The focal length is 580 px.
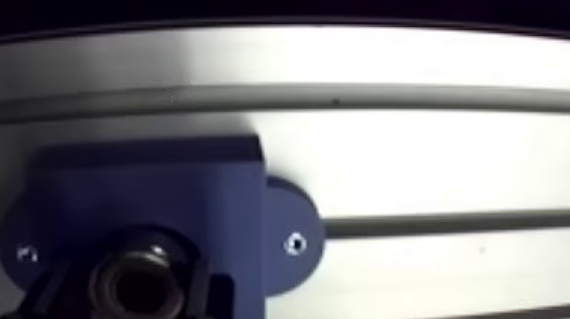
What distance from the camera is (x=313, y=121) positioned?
19.8 centimetres

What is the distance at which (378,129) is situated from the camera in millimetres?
202

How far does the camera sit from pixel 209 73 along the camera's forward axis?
18.8 cm

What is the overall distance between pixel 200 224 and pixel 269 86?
5.3cm

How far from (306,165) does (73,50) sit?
0.290 ft

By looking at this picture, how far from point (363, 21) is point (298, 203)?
0.066 m

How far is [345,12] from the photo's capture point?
18.9 centimetres

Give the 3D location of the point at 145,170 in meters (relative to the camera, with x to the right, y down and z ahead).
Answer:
(-0.042, 0.003, 0.171)

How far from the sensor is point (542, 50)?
19.7cm

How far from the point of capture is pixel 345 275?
221 millimetres

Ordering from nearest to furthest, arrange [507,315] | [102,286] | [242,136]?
[102,286] < [242,136] < [507,315]

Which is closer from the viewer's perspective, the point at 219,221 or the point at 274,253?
the point at 219,221

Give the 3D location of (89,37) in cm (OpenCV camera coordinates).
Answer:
(-6.2, -4.1, 17.8)

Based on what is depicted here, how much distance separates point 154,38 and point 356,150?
0.258 ft

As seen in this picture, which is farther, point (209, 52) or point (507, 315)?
point (507, 315)

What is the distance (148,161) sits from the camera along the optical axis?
174 millimetres

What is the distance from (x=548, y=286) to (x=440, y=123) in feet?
0.322

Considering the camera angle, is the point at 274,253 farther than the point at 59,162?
Yes

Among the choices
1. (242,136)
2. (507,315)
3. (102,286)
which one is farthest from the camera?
(507,315)

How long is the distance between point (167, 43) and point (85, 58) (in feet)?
0.090

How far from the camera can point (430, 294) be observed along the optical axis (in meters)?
0.229

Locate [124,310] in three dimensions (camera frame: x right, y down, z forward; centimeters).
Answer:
(-5.0, 4.7, 17.2)

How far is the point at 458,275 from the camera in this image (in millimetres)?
228
